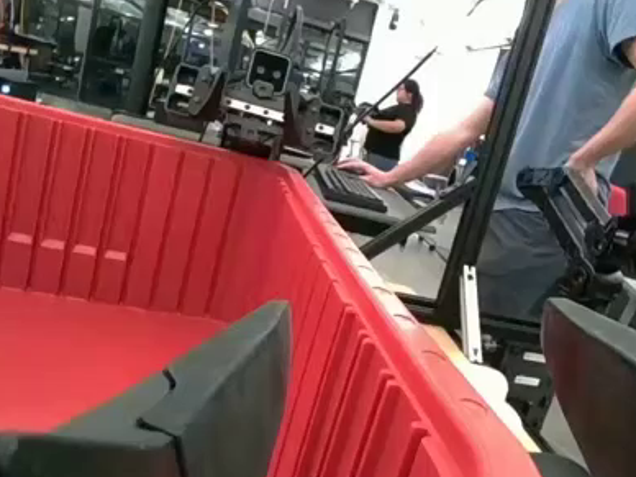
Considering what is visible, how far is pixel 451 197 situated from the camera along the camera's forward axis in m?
0.841

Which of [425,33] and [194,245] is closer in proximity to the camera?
[194,245]

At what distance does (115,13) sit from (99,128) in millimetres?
4996

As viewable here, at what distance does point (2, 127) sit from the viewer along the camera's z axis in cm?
55.1

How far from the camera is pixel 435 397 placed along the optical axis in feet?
0.500

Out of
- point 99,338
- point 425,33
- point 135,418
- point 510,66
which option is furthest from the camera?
point 425,33

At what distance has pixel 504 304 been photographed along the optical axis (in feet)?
3.411

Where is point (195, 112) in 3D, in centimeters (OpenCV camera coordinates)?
(-12.1, -12.6, 53.7)

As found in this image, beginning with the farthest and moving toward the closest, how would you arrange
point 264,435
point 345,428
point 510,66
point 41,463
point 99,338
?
point 510,66, point 99,338, point 345,428, point 264,435, point 41,463

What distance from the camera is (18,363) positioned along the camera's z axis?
0.445 metres

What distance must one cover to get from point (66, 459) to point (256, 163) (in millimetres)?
538

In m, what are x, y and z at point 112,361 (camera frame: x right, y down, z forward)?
(-0.179, 0.107, 0.482)

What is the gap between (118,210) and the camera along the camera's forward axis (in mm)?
581

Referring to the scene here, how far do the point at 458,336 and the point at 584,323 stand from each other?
75.4cm

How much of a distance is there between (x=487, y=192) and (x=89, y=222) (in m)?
0.542

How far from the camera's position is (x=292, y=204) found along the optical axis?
41.5 centimetres

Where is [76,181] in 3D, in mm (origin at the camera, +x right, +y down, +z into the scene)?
(-250, -60, 570)

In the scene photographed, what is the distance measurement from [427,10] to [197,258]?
16.502 ft

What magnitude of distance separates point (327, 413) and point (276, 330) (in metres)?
0.150

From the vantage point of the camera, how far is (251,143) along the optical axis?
0.572m

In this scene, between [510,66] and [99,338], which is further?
[510,66]

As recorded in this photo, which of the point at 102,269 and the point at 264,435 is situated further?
the point at 102,269

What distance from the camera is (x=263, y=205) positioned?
0.558m
